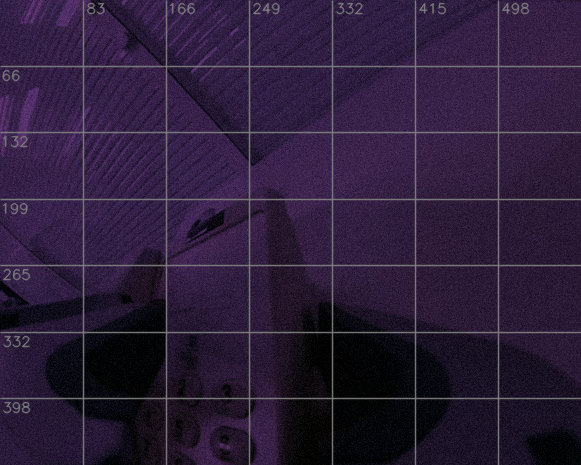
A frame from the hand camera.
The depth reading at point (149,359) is 7.0 cm.
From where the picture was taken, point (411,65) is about 28.2 cm away.
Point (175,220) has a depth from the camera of 51.3 cm.
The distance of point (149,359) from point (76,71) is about 54.6 cm.
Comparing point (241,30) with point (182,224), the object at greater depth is point (182,224).
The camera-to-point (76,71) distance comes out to 22.3 cm.
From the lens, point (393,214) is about 16.7 cm away.
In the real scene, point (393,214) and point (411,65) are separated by 30.0 cm, point to point.
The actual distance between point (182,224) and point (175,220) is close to 10.9 cm.
